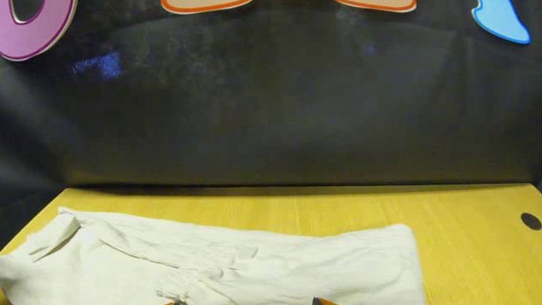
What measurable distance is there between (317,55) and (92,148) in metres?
0.413

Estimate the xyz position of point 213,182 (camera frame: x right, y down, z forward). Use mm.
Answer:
(-103, 60, 482)

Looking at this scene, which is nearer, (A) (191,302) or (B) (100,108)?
(A) (191,302)

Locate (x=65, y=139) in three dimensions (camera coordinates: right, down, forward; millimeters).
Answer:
(-375, -43, 401)

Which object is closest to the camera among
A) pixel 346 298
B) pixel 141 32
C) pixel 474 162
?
pixel 346 298

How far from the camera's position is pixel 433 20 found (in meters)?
0.325

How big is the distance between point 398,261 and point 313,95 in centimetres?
27.5

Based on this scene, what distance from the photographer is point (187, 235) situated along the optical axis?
374 mm

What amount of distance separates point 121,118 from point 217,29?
21.9 cm

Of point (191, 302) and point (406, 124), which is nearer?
point (191, 302)

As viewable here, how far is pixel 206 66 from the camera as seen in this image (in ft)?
1.197

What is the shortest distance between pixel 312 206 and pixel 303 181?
0.185ft

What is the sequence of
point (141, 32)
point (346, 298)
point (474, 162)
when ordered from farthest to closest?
point (474, 162) → point (141, 32) → point (346, 298)

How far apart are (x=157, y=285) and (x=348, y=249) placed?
0.744 ft

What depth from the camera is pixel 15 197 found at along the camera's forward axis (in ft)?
1.506

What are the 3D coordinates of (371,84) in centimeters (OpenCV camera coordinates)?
(15.1, -12.0, 38.1)

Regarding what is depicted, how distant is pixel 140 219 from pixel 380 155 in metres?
0.424

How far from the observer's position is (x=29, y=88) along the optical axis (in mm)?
336

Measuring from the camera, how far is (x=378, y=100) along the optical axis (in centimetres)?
39.2

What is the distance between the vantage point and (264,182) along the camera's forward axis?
481mm

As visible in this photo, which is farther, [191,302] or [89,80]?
[89,80]

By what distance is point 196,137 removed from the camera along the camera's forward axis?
42.2cm

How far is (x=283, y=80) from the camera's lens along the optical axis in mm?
381
